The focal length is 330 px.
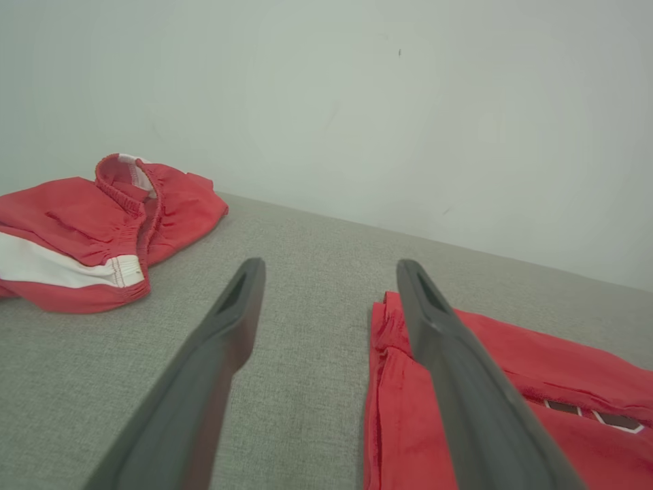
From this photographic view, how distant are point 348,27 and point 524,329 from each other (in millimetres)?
502

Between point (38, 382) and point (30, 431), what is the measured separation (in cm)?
3.0

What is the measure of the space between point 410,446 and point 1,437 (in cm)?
22.6

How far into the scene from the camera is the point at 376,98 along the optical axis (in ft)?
1.883

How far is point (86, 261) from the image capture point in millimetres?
241

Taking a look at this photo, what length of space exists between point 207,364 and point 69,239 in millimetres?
266

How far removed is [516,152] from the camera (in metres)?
0.615

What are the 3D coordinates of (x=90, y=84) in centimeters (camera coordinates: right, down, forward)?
(-42.2, -28.9, 56.7)

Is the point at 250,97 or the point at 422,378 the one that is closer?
the point at 422,378

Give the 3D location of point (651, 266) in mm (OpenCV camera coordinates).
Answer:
(718, 48, 728)

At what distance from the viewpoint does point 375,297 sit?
319 millimetres

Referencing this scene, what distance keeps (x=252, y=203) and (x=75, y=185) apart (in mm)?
205

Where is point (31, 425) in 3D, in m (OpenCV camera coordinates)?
(-0.160, 0.098, 0.173)

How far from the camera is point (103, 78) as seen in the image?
563mm

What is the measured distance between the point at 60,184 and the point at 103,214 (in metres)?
0.062

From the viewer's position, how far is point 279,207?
1.538 ft

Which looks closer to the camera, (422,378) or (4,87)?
(422,378)

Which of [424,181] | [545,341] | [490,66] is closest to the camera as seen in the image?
[545,341]

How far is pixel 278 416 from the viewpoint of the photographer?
20.6 centimetres

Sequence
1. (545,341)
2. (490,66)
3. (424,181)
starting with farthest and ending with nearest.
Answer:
(424,181)
(490,66)
(545,341)

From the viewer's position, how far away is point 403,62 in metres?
0.547

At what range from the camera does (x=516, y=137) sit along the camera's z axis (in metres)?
0.603
